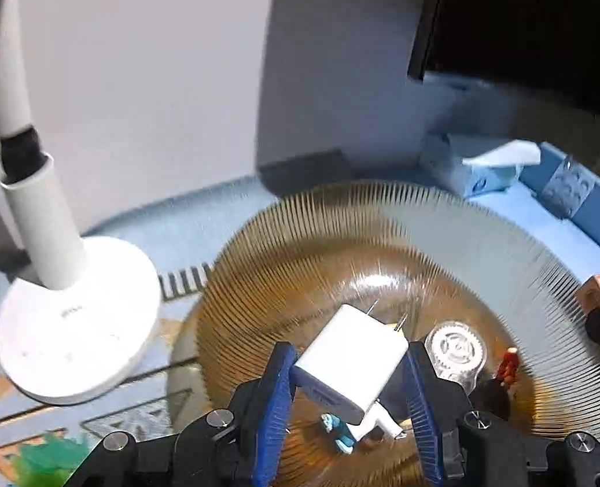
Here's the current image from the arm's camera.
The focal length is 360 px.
charger visible? Return a boolean. -> true
Can you see the dish? Return a boolean. -> true
